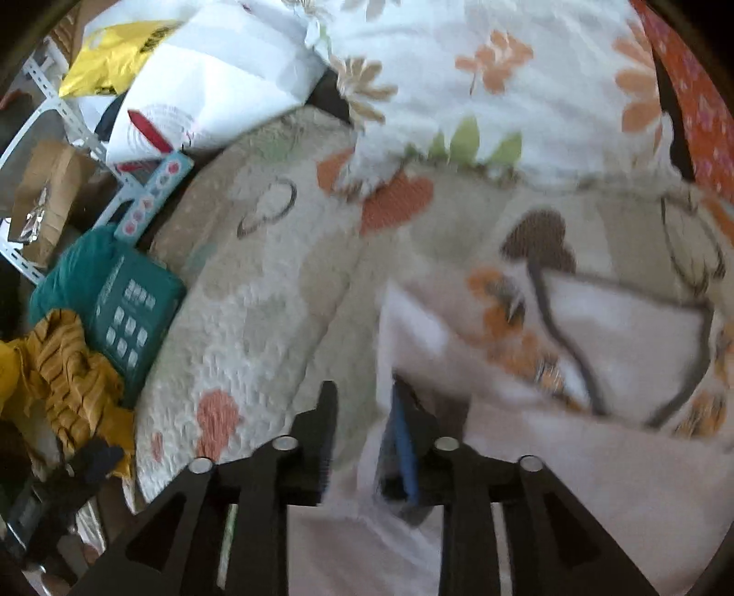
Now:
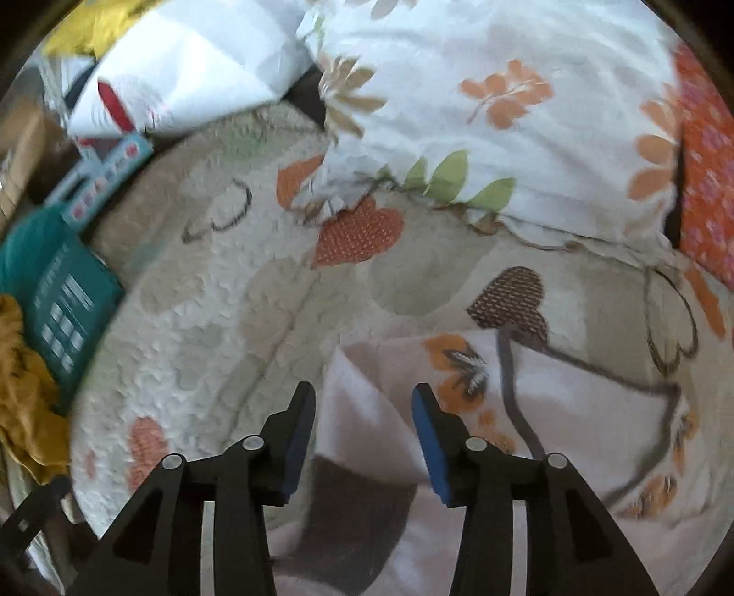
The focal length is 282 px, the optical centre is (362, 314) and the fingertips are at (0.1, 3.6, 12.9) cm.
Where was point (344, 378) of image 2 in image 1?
[400, 310]
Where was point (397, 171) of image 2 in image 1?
[421, 145]
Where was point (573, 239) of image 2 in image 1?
[585, 179]
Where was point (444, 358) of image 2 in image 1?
[484, 291]
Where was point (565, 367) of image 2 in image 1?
[596, 290]
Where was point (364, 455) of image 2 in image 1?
[421, 371]
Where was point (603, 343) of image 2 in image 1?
[629, 267]
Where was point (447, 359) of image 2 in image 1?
[486, 291]
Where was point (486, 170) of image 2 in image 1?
[495, 130]
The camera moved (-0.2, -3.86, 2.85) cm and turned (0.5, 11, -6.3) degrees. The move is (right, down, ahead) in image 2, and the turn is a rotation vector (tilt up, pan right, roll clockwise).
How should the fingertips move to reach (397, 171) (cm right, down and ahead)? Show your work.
Match in image 1: (421, 145)
Lens distortion: too large to triangulate
Depth by eye ~ 24.7 cm
Right of the camera ~ 3.4 cm
Down from the camera ~ -13.9 cm
Offset = (right, down, depth) - fingertips = (3.4, -13.9, 24.7) - (0.1, 3.6, 12.9) = (3.3, -17.5, 11.8) cm
If I closed now, would that point be between the fingertips? no
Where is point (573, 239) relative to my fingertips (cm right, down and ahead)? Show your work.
Match in image 1: (585, 179)
Lens distortion: too large to triangulate
Depth by eye ~ 20.3 cm
Right of the camera ~ 19.8 cm
Down from the camera ~ -7.1 cm
Offset = (right, down, depth) - fingertips = (19.8, -7.1, 20.3) - (0.1, 3.6, 12.9) = (19.7, -10.7, 7.4) cm
If I closed now, would that point be between the fingertips? no
